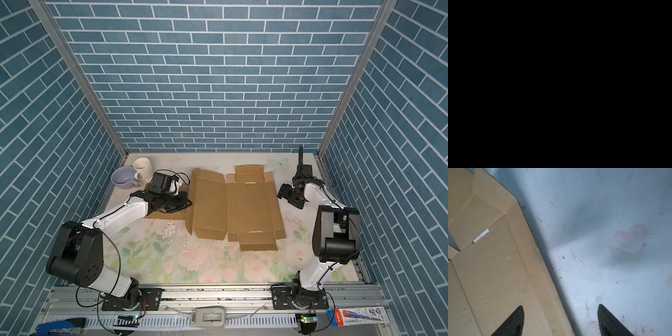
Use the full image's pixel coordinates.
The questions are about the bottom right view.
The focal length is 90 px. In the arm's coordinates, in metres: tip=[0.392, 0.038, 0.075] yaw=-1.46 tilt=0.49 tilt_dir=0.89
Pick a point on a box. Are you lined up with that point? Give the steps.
Box: at (481, 276)
Where the gripper would land: (571, 285)
Offset right in the image ~ -0.201 m
Offset up in the image ~ -0.007 m, ignoring height (the point only appears above the landing spot because of the viewpoint)
Image right, in the arm's axes = (cos(yaw), sin(yaw)) = (cos(-1.46), sin(-1.46)) = (0.111, -0.994)
Image up, in the arm's axes = (-sin(yaw), cos(yaw)) = (0.994, 0.111)
Move = offset right * image right + offset up * image up = -0.201 * (0.111, -0.994) + (-0.007) * (0.994, 0.111) = (-0.029, 0.199) m
Goal = tip + move = (0.392, 0.038) + (-0.029, 0.199) = (0.363, 0.237) m
Length of the move = sqrt((-0.029)**2 + 0.199**2) = 0.201 m
Lined up (within 0.02 m)? 0.201 >= 0.02, so no
